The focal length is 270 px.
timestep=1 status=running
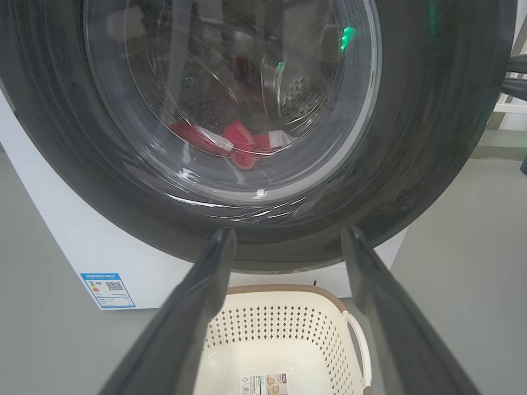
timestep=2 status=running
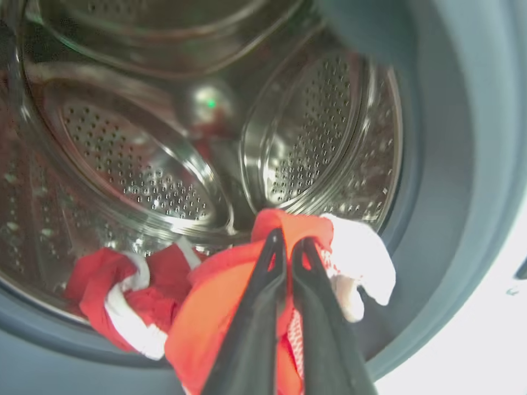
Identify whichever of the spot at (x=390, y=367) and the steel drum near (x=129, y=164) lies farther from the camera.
steel drum near (x=129, y=164)
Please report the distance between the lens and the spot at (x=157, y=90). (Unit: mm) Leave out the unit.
437
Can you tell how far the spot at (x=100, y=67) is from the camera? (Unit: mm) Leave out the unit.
411
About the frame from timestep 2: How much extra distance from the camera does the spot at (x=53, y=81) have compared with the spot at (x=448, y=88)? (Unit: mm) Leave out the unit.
323
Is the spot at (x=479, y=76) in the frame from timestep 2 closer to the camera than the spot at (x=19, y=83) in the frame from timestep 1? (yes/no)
Yes
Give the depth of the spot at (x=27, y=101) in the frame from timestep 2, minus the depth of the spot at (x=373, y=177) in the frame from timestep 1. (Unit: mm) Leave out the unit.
83
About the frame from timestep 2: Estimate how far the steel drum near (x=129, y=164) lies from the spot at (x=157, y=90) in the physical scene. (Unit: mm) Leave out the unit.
136
